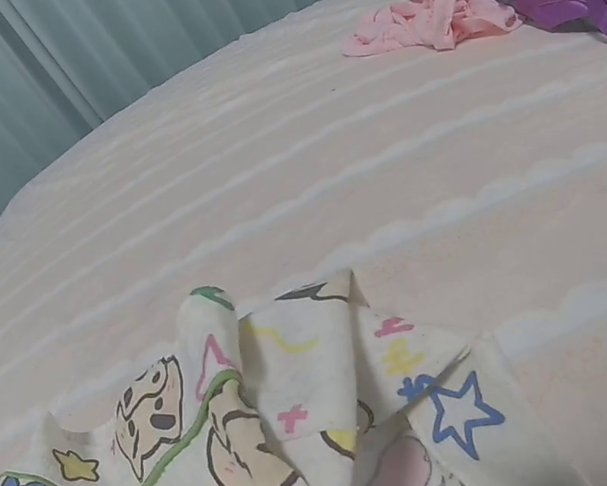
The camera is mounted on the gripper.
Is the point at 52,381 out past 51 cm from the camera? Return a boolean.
False

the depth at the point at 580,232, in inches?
6 in

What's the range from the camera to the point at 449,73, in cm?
32 cm

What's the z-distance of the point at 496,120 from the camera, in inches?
9 in

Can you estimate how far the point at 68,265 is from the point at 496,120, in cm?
40 cm

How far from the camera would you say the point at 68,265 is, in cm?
38 cm

